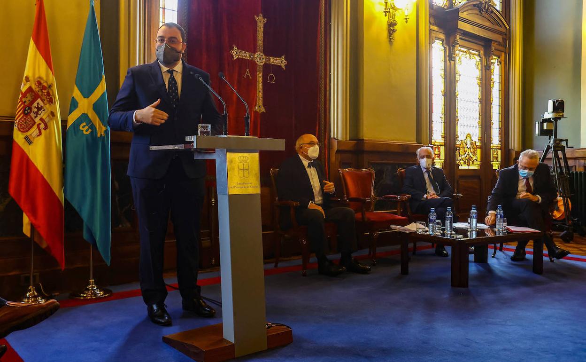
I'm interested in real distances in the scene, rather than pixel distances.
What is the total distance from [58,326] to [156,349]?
2.35ft

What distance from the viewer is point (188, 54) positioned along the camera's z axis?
4062 mm

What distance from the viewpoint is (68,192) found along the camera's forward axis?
3205 mm

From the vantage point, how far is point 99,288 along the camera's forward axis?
346cm

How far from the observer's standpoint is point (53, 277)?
11.2ft

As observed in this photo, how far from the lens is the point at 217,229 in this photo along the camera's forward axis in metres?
4.24

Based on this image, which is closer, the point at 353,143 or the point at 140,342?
the point at 140,342

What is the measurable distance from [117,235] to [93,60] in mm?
1275

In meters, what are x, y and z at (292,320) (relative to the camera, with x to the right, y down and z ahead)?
(0.00, 0.79, 2.83)

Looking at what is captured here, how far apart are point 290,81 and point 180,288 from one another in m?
2.51

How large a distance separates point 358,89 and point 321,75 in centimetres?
65

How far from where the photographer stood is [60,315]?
291 cm

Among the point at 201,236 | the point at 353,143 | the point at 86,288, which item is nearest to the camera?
the point at 86,288

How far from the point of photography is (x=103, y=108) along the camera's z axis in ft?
10.9

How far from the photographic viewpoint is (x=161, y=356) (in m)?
2.25

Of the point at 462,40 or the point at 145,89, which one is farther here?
the point at 462,40

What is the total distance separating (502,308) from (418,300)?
20.2 inches

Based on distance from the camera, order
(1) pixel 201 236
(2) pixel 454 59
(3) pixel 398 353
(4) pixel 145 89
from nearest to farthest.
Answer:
(3) pixel 398 353 < (4) pixel 145 89 < (1) pixel 201 236 < (2) pixel 454 59

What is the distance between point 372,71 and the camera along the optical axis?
5551mm

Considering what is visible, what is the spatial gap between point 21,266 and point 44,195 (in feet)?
1.89

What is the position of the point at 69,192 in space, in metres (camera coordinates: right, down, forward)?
(-1.43, 0.08, 3.21)

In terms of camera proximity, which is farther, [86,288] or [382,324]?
[86,288]

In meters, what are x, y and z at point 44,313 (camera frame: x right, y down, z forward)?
(-0.90, 0.48, 1.81)
